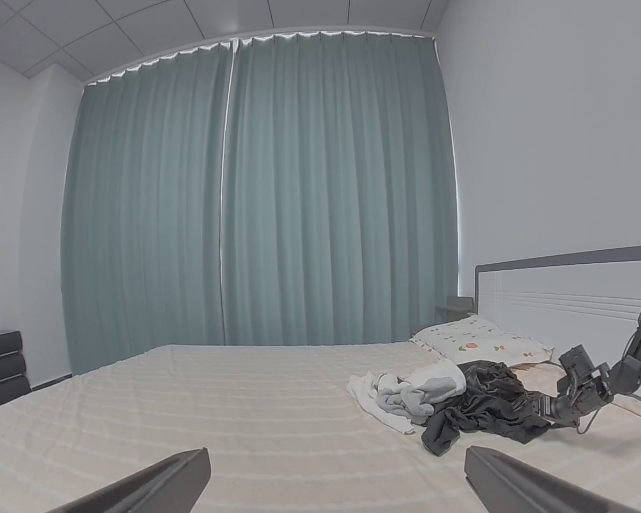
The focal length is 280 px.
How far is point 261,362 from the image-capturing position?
4.000 feet

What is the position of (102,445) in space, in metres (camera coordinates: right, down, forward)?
(-0.514, 0.401, 0.446)

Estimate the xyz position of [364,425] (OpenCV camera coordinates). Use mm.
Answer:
(106, 404, 588)

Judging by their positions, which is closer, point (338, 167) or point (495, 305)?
point (495, 305)

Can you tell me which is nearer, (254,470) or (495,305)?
(254,470)

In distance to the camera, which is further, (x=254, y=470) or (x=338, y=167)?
(x=338, y=167)

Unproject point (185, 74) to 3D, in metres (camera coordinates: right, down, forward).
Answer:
(-1.161, -1.627, 2.167)

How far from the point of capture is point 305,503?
0.329m

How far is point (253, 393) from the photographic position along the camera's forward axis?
32.36 inches

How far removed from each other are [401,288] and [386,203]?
61.9cm

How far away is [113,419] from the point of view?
58.2cm

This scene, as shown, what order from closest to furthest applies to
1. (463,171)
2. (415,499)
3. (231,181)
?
(415,499), (463,171), (231,181)

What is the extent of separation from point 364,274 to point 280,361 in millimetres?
938

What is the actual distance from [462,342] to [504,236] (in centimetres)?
65.4

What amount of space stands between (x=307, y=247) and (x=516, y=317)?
53.73 inches

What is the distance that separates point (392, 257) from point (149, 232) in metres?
1.845

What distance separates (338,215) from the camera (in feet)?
6.513

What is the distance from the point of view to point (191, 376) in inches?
39.19

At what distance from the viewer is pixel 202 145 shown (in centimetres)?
207.5

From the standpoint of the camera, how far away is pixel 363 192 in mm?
1998

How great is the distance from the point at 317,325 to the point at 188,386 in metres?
1.131

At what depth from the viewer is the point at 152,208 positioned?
80.45 inches

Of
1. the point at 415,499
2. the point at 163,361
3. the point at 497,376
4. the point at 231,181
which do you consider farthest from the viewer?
the point at 231,181
